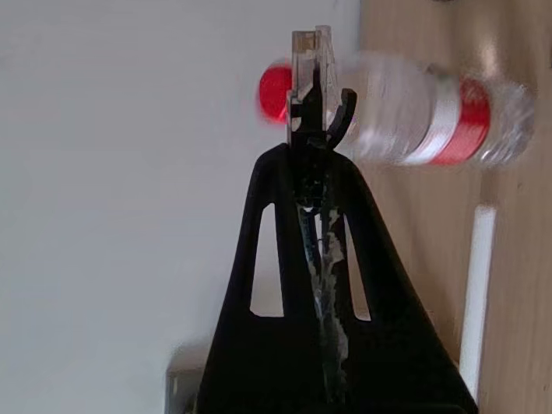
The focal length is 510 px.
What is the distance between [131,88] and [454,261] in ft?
1.007

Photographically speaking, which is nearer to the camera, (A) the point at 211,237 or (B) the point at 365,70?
(B) the point at 365,70

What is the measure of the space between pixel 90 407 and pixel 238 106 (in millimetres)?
295

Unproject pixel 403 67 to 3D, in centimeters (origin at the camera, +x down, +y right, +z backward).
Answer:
(-8.5, 7.7, -30.6)

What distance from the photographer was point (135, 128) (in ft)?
1.386

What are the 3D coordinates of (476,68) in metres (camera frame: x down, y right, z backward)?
(-0.112, 0.161, -0.408)

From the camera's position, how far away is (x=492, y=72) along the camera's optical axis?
0.396 metres

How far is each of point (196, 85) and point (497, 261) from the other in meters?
0.289

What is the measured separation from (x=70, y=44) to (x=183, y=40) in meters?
0.095

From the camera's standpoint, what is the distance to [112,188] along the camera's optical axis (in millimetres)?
420

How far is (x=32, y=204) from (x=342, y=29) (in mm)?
344

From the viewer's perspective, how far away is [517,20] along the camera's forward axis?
0.377 m

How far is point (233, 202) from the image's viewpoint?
47.9cm

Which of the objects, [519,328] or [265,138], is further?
[265,138]

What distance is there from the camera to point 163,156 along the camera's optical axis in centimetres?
43.8

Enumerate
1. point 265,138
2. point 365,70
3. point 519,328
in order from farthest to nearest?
point 265,138, point 519,328, point 365,70

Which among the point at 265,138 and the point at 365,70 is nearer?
the point at 365,70

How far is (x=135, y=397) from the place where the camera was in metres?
0.451

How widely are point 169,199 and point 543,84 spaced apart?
0.308 m

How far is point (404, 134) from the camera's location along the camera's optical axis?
0.301m

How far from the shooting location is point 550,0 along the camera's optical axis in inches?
14.00

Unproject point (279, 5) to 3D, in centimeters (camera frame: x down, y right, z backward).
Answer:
(-19.4, 0.2, -47.7)

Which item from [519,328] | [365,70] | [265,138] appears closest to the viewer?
[365,70]
